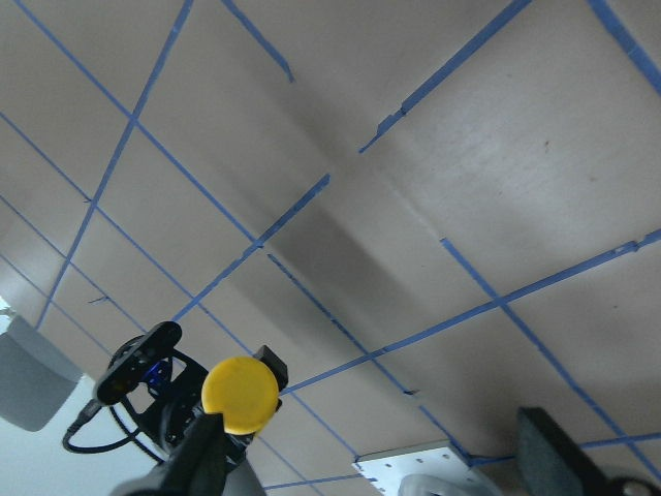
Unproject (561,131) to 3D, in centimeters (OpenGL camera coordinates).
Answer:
(20.1, 10.3, -41.9)

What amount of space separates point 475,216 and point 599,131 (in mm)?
141

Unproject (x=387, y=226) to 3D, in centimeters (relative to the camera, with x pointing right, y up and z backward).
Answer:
(6.6, 2.7, -56.4)

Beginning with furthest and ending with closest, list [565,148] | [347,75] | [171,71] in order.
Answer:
[171,71], [347,75], [565,148]

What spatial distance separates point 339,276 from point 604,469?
1.448ft

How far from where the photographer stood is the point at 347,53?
1.519ft

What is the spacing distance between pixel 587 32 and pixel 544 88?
51 mm

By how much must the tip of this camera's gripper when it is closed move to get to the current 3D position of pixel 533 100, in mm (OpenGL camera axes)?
(162, 187, -254)

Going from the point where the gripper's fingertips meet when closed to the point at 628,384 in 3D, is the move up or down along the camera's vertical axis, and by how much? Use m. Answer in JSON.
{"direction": "down", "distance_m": 0.096}

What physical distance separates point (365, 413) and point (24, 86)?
0.740 meters

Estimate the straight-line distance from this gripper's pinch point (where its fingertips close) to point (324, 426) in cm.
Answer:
79.6

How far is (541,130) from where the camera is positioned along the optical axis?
0.426 m

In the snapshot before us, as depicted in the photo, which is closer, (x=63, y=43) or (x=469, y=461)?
(x=63, y=43)

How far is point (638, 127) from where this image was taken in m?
0.390

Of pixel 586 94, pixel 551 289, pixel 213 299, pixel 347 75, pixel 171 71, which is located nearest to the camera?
pixel 586 94

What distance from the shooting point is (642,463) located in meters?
0.602

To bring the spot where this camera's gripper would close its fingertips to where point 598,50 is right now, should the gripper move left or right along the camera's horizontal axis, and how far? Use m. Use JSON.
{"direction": "right", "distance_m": 0.196}

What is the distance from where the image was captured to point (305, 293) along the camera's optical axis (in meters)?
0.706

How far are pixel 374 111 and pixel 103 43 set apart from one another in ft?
1.181

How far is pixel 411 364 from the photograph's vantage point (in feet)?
2.265

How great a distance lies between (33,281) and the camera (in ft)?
3.612

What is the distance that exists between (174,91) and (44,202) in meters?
0.449

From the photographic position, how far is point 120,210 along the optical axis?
2.578 ft

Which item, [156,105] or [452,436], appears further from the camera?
[452,436]

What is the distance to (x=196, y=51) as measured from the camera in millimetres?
538

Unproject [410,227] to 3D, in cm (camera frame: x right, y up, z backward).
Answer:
(9.0, 2.5, -55.0)

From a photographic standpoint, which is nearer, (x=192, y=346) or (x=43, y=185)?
(x=43, y=185)
